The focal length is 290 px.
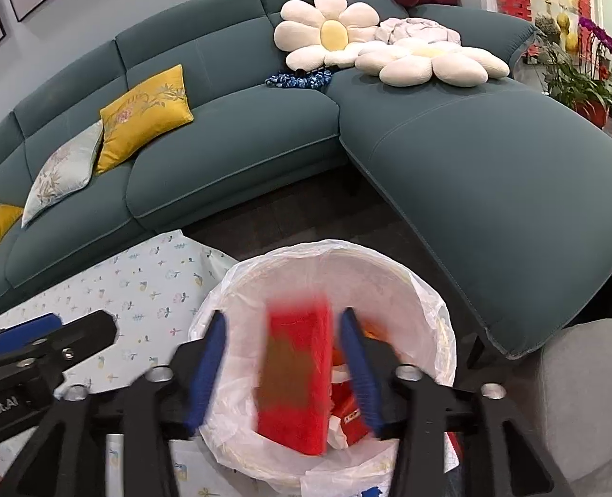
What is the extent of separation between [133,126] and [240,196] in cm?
48.5

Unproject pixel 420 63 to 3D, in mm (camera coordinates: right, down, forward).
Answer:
(334, -516, 668)

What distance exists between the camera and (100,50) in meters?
0.91

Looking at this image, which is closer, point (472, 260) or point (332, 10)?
point (472, 260)

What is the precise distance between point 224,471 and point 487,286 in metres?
0.42

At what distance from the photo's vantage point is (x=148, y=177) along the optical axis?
0.77 meters

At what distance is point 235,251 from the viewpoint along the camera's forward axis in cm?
104.9

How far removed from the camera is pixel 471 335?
675 millimetres

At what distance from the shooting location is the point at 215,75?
41.83 inches

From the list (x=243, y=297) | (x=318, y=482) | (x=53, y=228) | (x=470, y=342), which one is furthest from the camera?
(x=53, y=228)

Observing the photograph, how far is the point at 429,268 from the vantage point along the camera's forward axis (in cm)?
83.1

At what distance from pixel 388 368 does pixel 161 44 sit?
4.895 feet

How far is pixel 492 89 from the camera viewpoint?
2.030 ft

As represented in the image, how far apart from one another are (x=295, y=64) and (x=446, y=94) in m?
0.68

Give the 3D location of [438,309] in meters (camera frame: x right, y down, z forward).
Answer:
(0.124, 0.056, 0.253)

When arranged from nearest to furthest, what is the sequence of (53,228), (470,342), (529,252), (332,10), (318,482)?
(318,482) → (529,252) → (470,342) → (53,228) → (332,10)

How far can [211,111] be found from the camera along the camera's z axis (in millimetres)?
909

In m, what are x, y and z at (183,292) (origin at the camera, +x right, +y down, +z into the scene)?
(-0.163, 0.059, 0.368)

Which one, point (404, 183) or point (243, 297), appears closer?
point (243, 297)

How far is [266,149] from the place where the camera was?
0.80 m

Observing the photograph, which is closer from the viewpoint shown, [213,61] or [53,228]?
[53,228]

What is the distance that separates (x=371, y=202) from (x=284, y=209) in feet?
1.10

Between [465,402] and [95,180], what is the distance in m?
1.14
